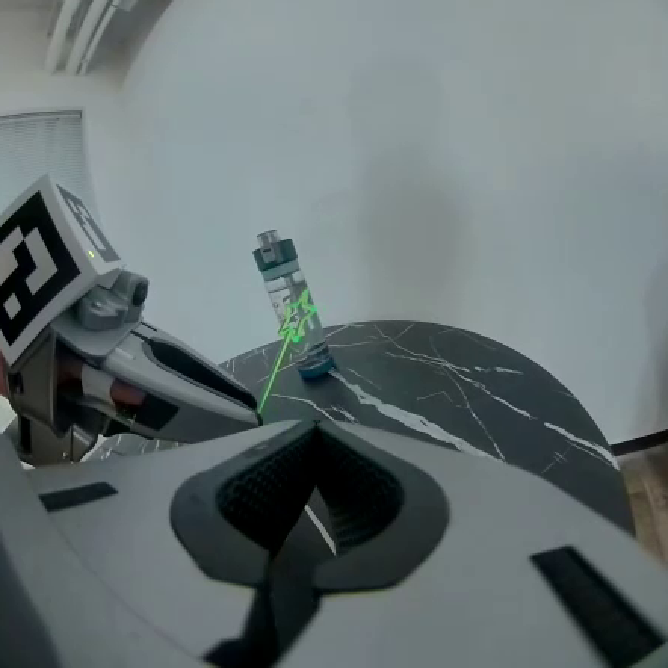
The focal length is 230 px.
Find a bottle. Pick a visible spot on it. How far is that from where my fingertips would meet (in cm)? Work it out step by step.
Where the fingertips would meet: pixel (307, 417), depth ≈ 10.7 cm
Bottle: pixel (287, 290), depth ≈ 35.7 cm
Ahead = object depth - fingertip depth = 35.7 - 10.7 = 25.0 cm
Right of the fingertips ≈ -4.7 cm
Down from the fingertips ≈ -8.3 cm
Distance = √(ahead² + right² + down²) = √(25.0² + (-4.7)² + (-8.3)²) = 26.8 cm
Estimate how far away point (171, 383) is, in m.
0.107
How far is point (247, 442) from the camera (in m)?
0.080
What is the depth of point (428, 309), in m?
0.586
